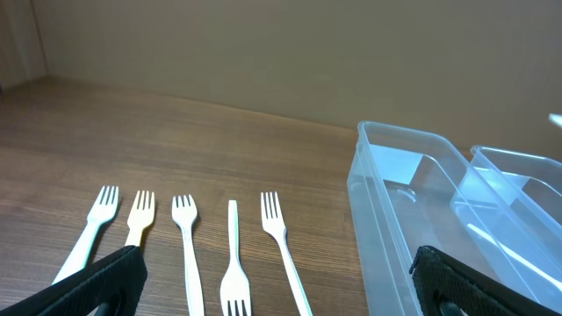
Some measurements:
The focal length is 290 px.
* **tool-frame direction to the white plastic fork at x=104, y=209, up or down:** down
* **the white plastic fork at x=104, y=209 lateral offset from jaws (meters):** 0.198 to the left
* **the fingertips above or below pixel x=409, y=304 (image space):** above
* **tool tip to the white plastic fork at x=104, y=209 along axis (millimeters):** 188
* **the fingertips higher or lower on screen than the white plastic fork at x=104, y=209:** lower
